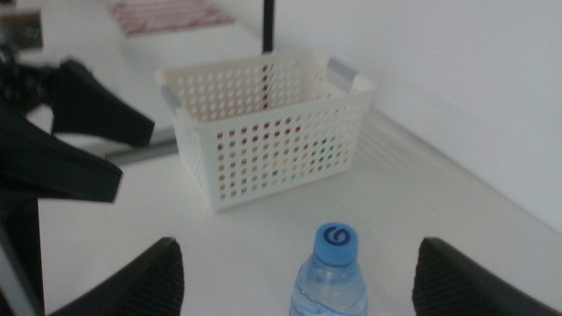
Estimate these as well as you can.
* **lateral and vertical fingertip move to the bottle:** right: 2.9 centimeters, down: 12.2 centimeters
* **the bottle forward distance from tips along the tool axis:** 14.1 centimeters
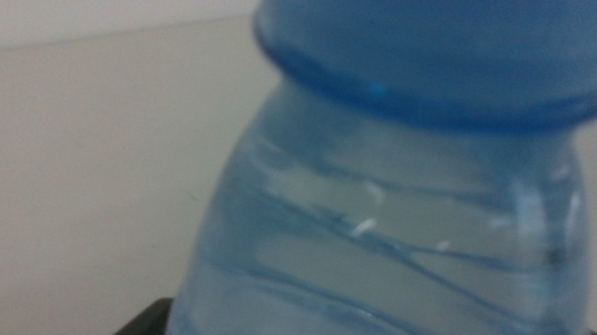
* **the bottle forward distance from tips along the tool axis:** 9.1 centimeters
